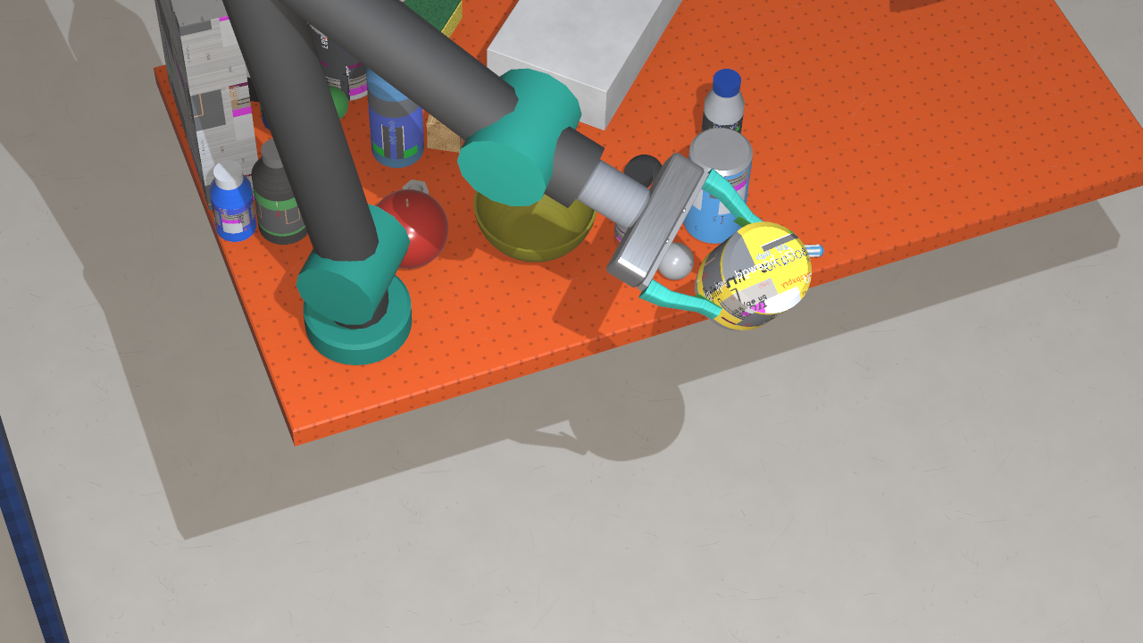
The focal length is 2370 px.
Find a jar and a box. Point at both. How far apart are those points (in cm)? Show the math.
Jar: at (755, 275), depth ≈ 211.5 cm
Box: at (208, 85), depth ≈ 239.8 cm
Offset across the image ≈ 56.8 cm
Depth offset = 239.8 − 211.5 = 28.3 cm
Total distance = √(offset across the image² + depth offset²) = √(56.8² + 28.3²) = 63.5 cm
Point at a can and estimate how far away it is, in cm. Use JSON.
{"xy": [732, 166], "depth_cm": 244.8}
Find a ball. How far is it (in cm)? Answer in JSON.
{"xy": [677, 262], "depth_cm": 248.3}
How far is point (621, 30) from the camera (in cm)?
263.2
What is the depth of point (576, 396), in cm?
337.6
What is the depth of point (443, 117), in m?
2.103
